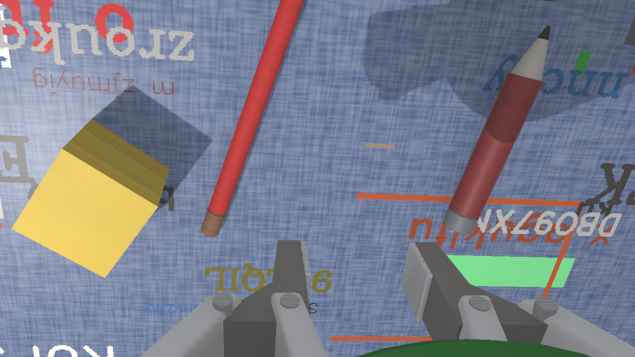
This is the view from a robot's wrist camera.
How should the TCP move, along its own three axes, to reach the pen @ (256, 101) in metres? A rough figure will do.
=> Left: 0.03 meters; up: 0.02 meters; forward: 0.09 meters.
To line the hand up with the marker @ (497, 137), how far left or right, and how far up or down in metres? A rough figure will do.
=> Right: 0.08 meters; up: 0.01 meters.
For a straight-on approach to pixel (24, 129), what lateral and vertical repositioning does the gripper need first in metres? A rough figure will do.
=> Left: 0.13 meters; up: 0.01 meters.
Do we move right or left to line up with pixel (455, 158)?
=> Right.
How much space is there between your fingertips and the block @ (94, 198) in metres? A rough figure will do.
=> 0.10 meters.
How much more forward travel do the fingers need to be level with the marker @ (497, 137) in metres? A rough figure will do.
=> 0.09 meters.
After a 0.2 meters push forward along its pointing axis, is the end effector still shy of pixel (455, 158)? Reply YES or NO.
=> NO.
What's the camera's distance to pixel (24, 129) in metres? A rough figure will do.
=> 0.20 meters.
